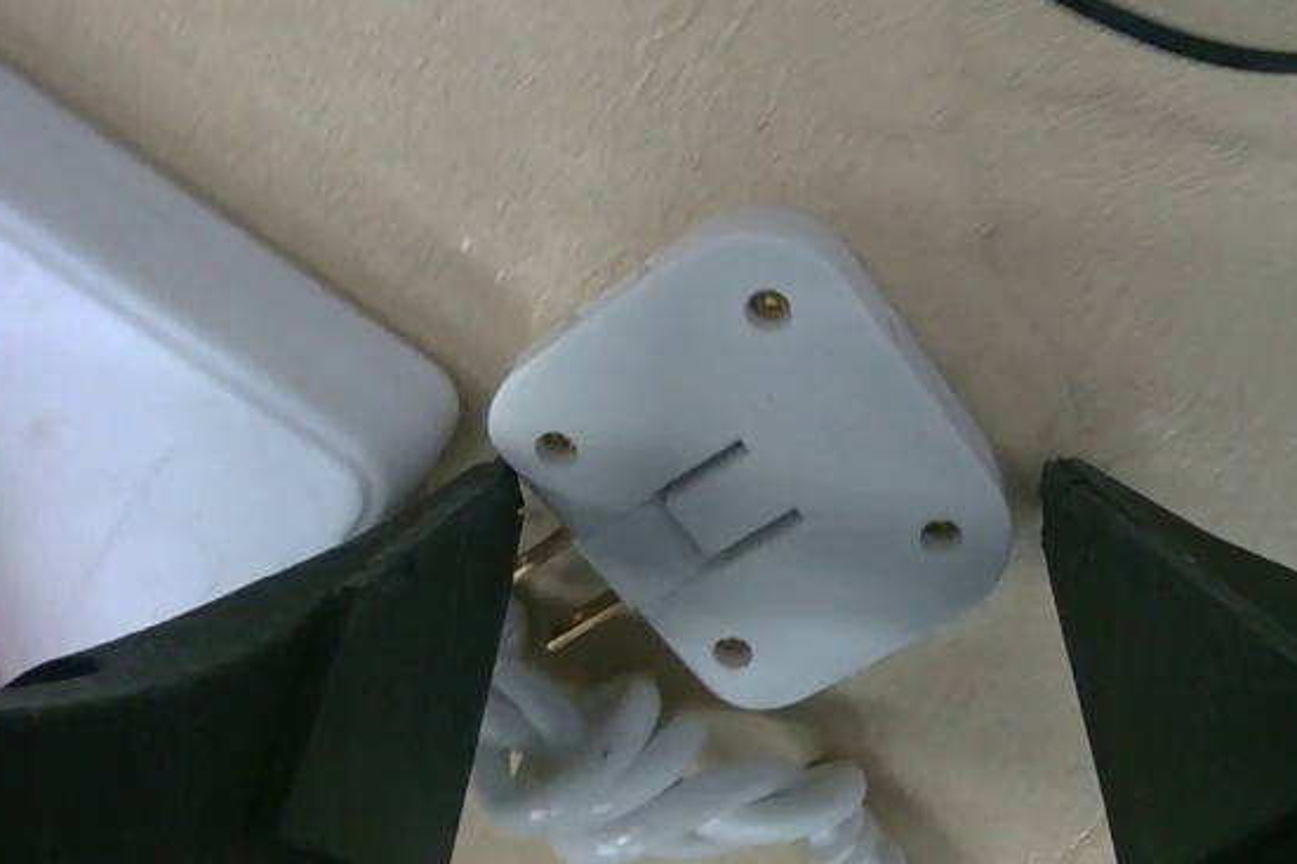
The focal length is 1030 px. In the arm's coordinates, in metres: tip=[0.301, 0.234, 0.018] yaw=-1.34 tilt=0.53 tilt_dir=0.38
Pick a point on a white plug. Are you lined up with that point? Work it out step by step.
White plug: pixel (730, 422)
Going straight down, the gripper lands at: (782, 494)
Error right in the image ≈ -0.006 m
Error up in the image ≈ 0.016 m
Image right, in the arm's axes = (cos(yaw), sin(yaw)) = (cos(-1.34), sin(-1.34)) = (0.229, -0.973)
Image up, in the arm's axes = (-sin(yaw), cos(yaw)) = (0.973, 0.229)
Move = error right × image right + error up × image up = -0.006 × (0.229, -0.973) + 0.016 × (0.973, 0.229) = (0.014, 0.010) m
Target = tip + move = (0.301, 0.234) + (0.014, 0.010) = (0.315, 0.244) m
Distance to move = √(0.014² + 0.010²) = 0.017 m
Lined up (within 0.02 m)? 0.017 < 0.02, so yes
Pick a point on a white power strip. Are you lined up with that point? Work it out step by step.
White power strip: pixel (156, 417)
Going straight down, the gripper lands at: (782, 494)
Error right in the image ≈ -0.075 m
Error up in the image ≈ 0.020 m
Image right, in the arm's axes = (cos(yaw), sin(yaw)) = (cos(-1.34), sin(-1.34)) = (0.229, -0.973)
Image up, in the arm's axes = (-sin(yaw), cos(yaw)) = (0.973, 0.229)
Move = error right × image right + error up × image up = -0.075 × (0.229, -0.973) + 0.020 × (0.973, 0.229) = (0.002, 0.078) m
Target = tip + move = (0.301, 0.234) + (0.002, 0.078) = (0.303, 0.312) m
Distance to move = √(0.002² + 0.078²) = 0.078 m
Lined up (within 0.02 m)? 0.078 ≥ 0.02, so no
